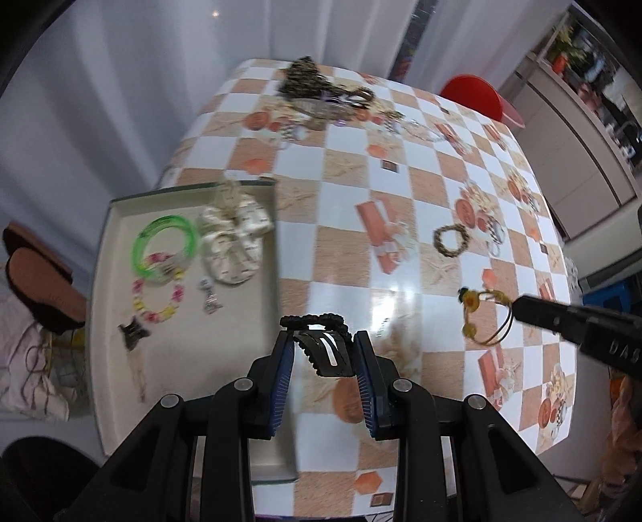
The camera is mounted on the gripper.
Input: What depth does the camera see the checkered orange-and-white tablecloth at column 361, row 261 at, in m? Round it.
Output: 0.27 m
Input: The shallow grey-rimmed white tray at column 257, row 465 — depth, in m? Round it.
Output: 0.18 m
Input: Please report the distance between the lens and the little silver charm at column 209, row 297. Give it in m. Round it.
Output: 0.22 m
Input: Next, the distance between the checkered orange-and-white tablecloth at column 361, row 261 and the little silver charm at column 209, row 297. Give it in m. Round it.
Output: 0.16 m
